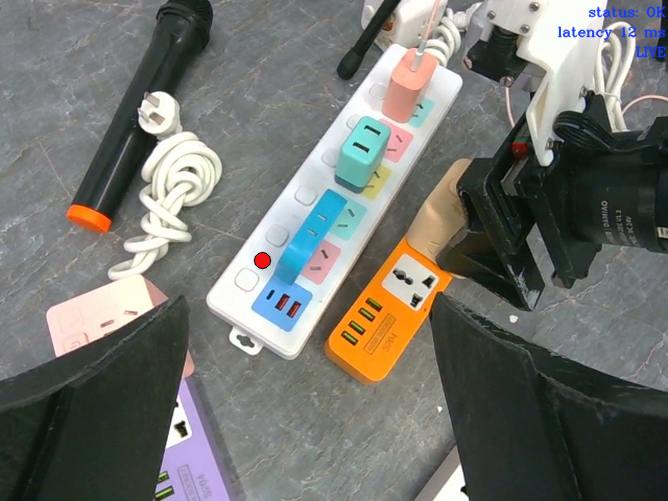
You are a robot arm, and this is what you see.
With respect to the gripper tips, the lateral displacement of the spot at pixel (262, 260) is 4cm to the left.
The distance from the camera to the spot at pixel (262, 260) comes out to 34cm.
